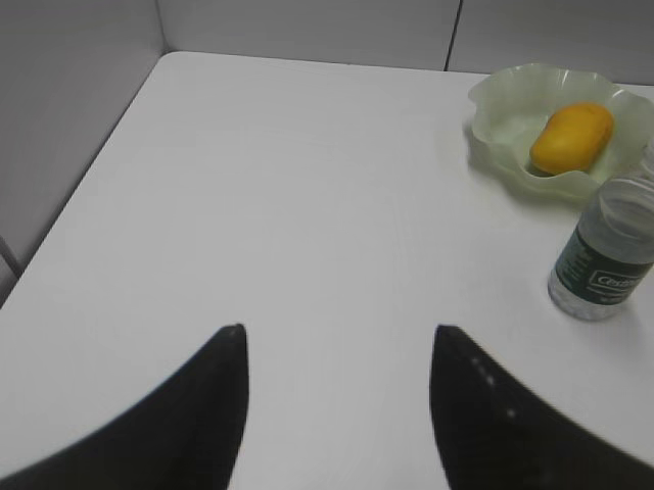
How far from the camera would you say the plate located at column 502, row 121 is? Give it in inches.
23.7in
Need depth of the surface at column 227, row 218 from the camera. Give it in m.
0.492m
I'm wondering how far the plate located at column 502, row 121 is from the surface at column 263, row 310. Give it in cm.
37.4cm
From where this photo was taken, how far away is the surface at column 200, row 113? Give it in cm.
61.3cm
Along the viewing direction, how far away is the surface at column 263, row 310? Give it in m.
0.419m
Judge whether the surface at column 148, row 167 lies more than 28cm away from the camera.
Yes
